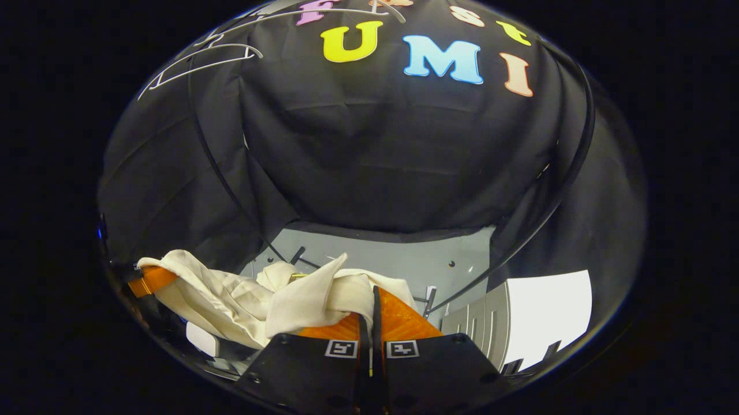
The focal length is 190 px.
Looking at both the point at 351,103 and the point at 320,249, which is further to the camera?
the point at 320,249

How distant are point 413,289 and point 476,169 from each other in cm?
84.0

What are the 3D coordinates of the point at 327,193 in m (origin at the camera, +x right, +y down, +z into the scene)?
(-0.270, -0.126, 1.106)

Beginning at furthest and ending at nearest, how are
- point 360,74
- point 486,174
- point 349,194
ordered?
point 349,194
point 486,174
point 360,74

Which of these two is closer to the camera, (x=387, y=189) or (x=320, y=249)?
(x=387, y=189)

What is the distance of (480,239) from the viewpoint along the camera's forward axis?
4.040 ft

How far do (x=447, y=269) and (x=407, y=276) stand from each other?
27.0cm

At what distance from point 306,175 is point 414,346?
108.0cm

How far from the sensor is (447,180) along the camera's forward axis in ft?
3.038

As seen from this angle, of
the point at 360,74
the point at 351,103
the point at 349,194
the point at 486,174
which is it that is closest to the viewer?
the point at 360,74

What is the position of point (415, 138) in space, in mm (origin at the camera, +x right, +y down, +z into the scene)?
(207, -391, 790)

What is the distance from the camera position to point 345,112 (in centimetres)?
74.0

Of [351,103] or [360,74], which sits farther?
[351,103]

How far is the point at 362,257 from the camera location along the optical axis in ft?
3.807

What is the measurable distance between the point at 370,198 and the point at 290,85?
860 millimetres

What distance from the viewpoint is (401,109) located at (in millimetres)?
698

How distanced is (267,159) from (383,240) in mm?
954

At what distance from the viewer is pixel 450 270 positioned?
1.060 m

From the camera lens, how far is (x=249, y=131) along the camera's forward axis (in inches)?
30.49

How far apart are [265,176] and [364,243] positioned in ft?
2.662

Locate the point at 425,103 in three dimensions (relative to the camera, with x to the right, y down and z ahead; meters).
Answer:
(0.238, -0.538, 0.654)

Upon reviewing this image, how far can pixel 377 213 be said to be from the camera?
1180 mm

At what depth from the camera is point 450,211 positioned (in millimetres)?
1105
